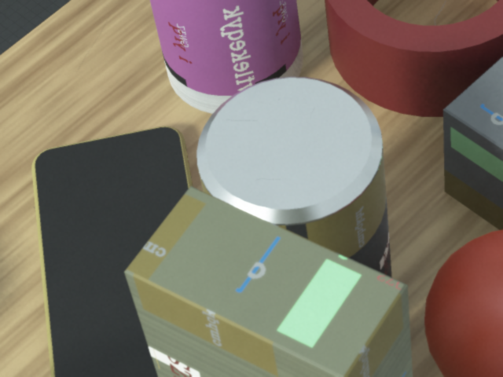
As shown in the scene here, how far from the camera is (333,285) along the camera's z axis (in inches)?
18.90

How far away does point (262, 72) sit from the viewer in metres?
0.741

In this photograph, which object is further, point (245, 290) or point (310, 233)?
point (310, 233)

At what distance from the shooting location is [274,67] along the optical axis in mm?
743

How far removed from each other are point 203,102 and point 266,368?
0.949 feet

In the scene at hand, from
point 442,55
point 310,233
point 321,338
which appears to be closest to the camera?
point 321,338

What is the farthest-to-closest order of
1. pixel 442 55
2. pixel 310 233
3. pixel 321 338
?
pixel 442 55
pixel 310 233
pixel 321 338

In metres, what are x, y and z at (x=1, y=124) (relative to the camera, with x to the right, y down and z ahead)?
(-0.126, -0.032, 0.773)

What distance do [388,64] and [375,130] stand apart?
12.3cm

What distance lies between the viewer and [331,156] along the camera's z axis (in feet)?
1.966

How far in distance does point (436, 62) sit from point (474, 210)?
0.071 meters

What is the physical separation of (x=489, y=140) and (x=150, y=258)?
0.706 feet

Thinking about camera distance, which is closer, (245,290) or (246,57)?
(245,290)

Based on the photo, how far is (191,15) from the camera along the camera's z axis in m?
0.705

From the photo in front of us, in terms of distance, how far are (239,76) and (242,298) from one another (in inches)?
10.67

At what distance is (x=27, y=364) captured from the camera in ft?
2.256

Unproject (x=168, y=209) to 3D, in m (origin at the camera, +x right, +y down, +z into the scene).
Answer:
(-0.039, 0.010, 0.720)

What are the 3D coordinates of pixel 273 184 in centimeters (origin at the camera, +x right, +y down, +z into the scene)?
(0.9, -0.1, 59.4)

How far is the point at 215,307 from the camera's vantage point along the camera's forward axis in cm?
48.0

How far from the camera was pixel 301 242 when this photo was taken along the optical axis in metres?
0.491

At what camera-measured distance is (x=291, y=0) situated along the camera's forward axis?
72.9 centimetres
